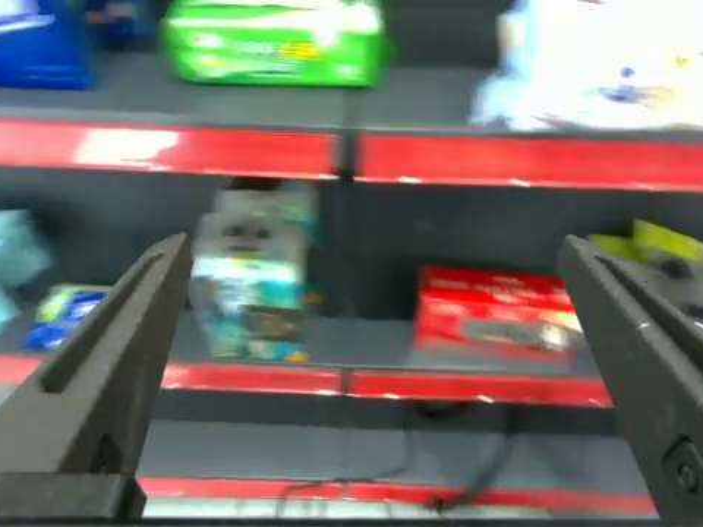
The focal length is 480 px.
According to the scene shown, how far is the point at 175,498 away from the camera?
3.385 feet

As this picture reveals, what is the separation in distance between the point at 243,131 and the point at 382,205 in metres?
0.49

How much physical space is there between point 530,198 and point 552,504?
0.65 m

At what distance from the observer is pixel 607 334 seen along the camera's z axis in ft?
0.34

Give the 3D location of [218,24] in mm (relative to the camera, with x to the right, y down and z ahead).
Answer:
(-120, -215, 433)

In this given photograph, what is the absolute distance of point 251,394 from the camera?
3.460 ft

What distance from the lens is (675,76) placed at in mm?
388

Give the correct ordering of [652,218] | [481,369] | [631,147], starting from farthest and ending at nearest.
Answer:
1. [652,218]
2. [481,369]
3. [631,147]

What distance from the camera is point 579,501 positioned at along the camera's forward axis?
1.00 m

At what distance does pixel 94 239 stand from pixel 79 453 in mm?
959

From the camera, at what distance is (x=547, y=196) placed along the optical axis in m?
0.84

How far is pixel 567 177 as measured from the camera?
0.43 meters

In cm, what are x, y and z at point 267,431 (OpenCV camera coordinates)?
(-18.9, 37.1, 105.1)

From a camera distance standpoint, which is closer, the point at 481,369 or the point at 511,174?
the point at 511,174

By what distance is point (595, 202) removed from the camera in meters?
0.85

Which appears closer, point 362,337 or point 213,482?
point 362,337

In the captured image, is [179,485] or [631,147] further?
[179,485]

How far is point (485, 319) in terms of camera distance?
0.69 metres

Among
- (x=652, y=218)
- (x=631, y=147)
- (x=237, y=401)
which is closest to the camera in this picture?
(x=631, y=147)

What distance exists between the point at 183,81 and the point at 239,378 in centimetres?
44.8

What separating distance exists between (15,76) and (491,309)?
1.997ft

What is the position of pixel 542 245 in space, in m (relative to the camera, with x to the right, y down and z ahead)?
(0.358, -0.033, 0.918)

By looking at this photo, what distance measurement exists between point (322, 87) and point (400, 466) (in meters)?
0.82
